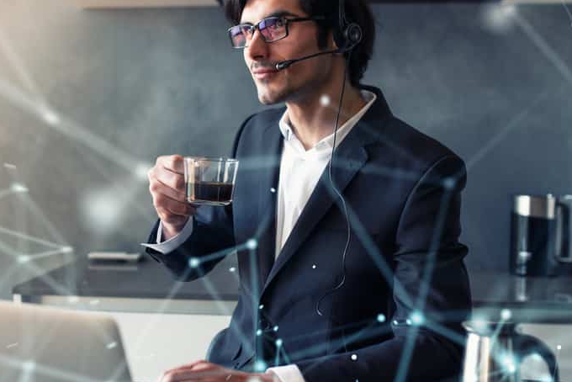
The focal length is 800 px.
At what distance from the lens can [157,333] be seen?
95.4 inches

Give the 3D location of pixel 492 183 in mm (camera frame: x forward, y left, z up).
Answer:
(2919, -742, 25)

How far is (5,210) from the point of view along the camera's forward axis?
3.02 meters

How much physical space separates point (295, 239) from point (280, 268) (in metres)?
0.07

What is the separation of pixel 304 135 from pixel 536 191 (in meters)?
1.38

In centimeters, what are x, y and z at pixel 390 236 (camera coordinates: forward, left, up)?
(163, -21, -9)

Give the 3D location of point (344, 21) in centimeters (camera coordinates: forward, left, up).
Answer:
(176, -13, 37)

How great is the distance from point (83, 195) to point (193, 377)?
6.59ft

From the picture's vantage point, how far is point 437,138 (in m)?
2.91

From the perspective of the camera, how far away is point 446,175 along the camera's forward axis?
5.33 feet

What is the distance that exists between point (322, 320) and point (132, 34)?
1692 mm

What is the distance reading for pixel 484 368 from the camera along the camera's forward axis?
1055 millimetres

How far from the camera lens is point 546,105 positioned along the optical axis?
289 cm

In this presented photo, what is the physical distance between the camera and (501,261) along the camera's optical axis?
294cm

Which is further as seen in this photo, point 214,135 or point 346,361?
point 214,135

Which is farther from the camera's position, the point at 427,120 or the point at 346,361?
the point at 427,120

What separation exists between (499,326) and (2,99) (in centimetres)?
243

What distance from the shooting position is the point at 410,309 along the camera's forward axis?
148 centimetres

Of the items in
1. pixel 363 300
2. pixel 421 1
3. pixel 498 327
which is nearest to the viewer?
pixel 498 327

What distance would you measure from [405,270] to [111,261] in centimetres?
160

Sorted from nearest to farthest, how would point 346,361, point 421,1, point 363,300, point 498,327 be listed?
point 498,327
point 346,361
point 363,300
point 421,1

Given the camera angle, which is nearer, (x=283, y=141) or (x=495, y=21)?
(x=283, y=141)

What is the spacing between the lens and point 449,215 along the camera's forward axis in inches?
62.6
